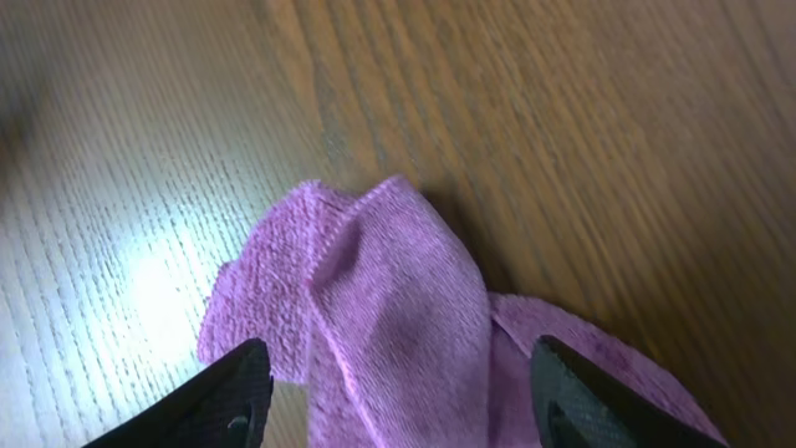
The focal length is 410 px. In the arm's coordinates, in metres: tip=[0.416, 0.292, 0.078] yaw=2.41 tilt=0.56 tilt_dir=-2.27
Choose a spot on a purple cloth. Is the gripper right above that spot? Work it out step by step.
Purple cloth: pixel (352, 284)
Going straight down, the gripper lands at: (396, 342)
Error right in the image ≈ -0.015 m
Error up in the image ≈ 0.019 m
Image right, in the arm's axes = (cos(yaw), sin(yaw)) = (cos(2.41), sin(2.41)) = (-0.744, 0.668)
Image up, in the arm's axes = (-sin(yaw), cos(yaw)) = (-0.668, -0.744)
Move = error right · image right + error up · image up = -0.015 · (-0.744, 0.668) + 0.019 · (-0.668, -0.744) = (-0.002, -0.024) m
New position = tip + move = (0.416, 0.292) + (-0.002, -0.024) = (0.414, 0.268) m
Length of the move = √((-0.002)² + (-0.024)²) = 0.024 m
Lined up (within 0.02 m)? 0.024 ≥ 0.02, so no
